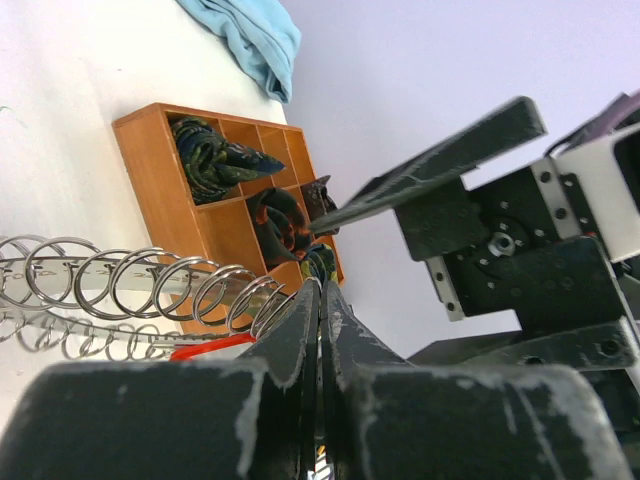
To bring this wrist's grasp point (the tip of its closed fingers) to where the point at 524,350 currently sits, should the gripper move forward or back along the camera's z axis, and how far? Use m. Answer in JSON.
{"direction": "forward", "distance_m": 0.038}

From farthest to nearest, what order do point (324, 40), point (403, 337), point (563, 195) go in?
point (403, 337)
point (324, 40)
point (563, 195)

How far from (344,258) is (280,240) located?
34.8 centimetres

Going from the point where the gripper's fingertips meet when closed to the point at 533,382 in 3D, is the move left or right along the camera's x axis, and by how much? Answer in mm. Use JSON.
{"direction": "right", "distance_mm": 20}

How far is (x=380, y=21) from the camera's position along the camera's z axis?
0.688 m

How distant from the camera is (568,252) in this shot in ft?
0.621

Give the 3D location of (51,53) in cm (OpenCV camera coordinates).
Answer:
(-19.9, -13.5, 28.0)

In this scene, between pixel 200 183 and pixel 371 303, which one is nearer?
pixel 200 183

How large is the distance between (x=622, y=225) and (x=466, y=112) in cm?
54.3

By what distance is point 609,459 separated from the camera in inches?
1.17

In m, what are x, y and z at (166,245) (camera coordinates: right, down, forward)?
(-0.134, 0.005, 0.326)

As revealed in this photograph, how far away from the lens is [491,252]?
0.222 meters

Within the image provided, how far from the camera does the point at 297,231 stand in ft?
1.528

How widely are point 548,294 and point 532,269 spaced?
15 mm

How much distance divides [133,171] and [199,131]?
0.209ft

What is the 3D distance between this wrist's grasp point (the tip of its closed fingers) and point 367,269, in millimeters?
630

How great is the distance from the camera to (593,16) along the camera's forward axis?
23.50 inches

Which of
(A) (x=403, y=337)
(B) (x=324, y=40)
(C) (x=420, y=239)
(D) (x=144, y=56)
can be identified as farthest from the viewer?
(A) (x=403, y=337)

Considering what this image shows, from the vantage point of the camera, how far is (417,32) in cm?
67.3

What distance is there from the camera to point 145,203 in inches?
12.73

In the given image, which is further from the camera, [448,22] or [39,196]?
[448,22]

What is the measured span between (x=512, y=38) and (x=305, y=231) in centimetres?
48.7

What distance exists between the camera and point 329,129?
29.29 inches

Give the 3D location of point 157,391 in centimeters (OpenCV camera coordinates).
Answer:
(-1.4, 1.3, 3.3)

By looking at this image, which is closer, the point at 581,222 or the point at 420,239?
the point at 581,222

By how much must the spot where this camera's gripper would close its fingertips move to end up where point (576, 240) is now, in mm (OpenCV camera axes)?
(123, -19, 37)

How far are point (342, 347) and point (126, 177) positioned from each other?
0.977ft
